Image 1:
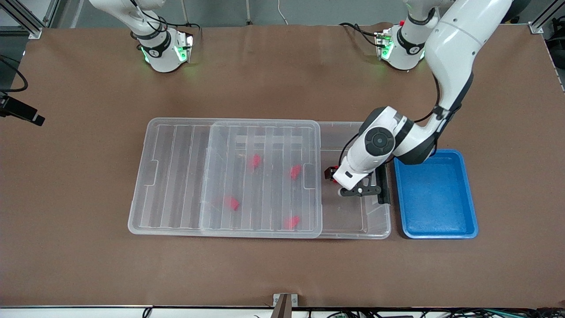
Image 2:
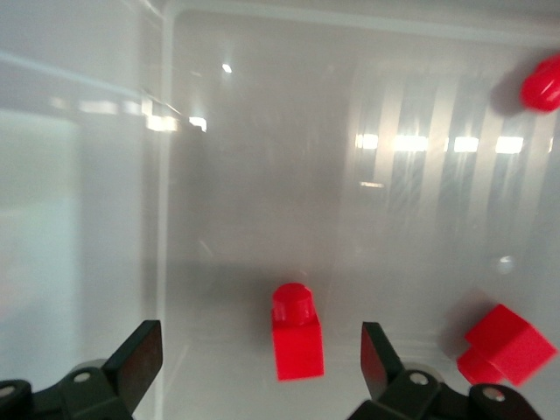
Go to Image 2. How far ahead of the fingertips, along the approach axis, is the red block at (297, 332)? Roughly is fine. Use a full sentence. For the fingertips to be even with the red block at (297, 332), the arm must advance 0.04 metres.
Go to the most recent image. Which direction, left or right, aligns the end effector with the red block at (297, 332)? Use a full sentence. To reach the red block at (297, 332), the hand has to go right.
